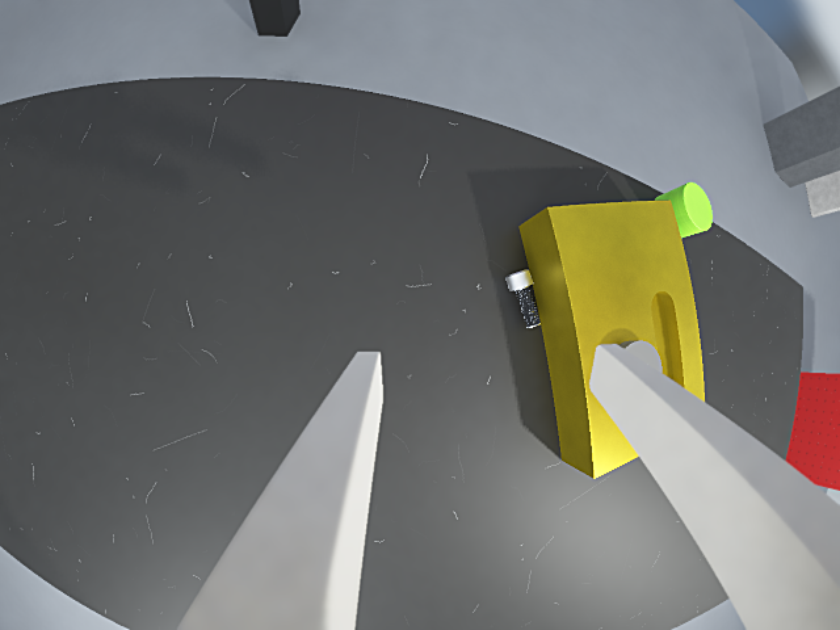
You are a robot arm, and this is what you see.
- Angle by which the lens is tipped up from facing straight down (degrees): 10
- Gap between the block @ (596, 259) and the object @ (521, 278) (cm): 0.5
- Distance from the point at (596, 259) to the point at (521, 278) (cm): 5.6
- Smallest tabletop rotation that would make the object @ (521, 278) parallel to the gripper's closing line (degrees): 72
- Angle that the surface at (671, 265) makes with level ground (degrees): 0
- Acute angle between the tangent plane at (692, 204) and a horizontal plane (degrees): 1
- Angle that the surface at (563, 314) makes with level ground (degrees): 90
